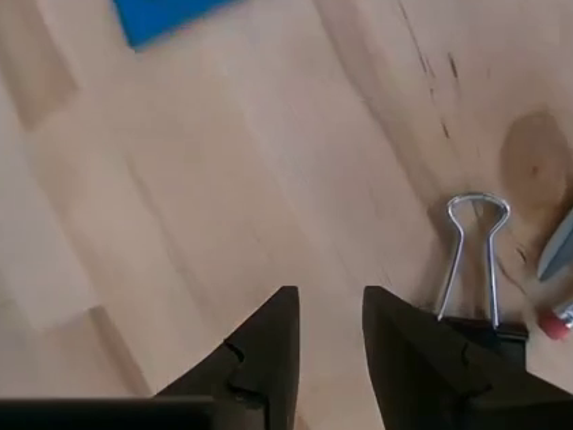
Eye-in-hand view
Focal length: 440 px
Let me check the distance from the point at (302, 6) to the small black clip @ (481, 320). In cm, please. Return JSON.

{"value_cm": 9.8}

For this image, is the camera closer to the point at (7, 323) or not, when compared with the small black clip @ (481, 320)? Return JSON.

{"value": false}

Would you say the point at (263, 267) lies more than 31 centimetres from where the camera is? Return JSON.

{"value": false}

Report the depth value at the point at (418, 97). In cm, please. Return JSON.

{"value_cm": 11.4}

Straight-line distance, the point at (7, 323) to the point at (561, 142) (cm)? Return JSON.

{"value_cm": 21.0}

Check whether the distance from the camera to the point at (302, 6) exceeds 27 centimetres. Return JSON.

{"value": false}

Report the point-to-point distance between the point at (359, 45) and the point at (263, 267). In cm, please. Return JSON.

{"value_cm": 7.0}

